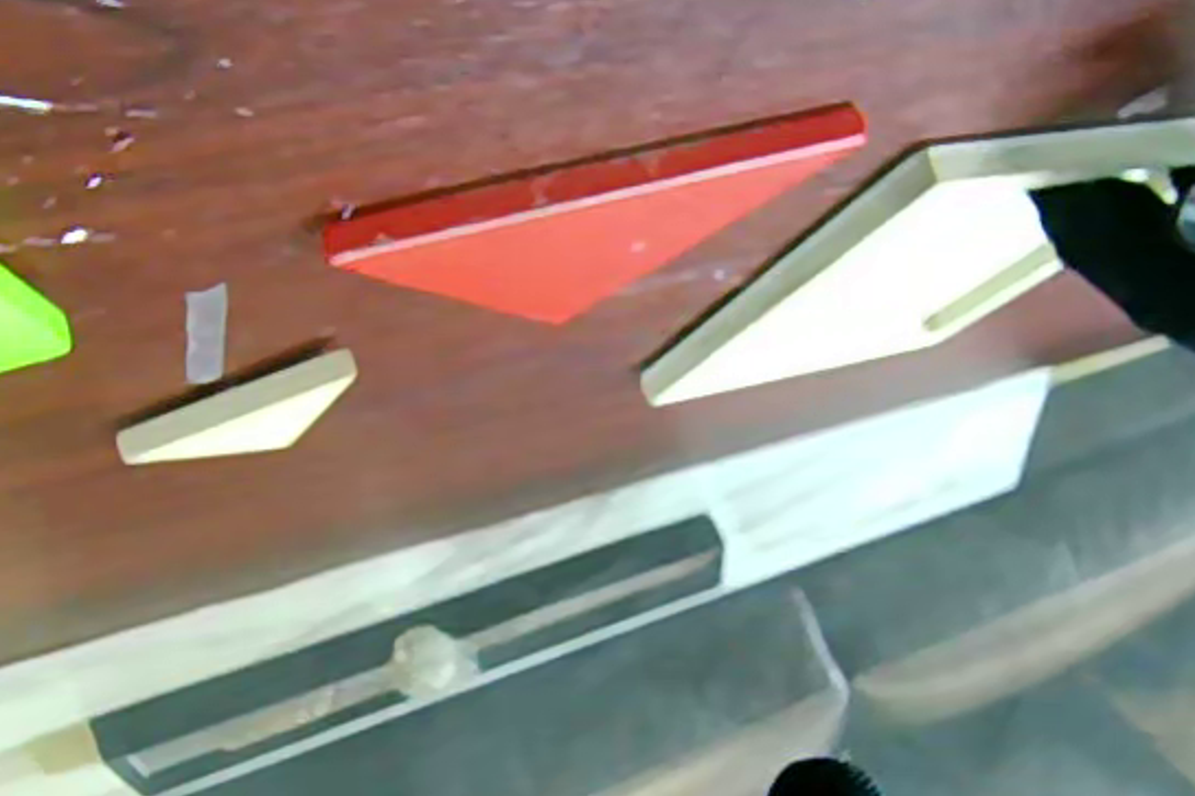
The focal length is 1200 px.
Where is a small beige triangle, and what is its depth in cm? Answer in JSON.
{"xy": [237, 413], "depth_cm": 32.3}
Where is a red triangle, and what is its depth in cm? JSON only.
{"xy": [593, 215], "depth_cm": 27.0}
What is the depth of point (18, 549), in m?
0.408
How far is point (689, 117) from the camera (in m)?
0.260
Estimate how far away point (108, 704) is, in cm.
61.3
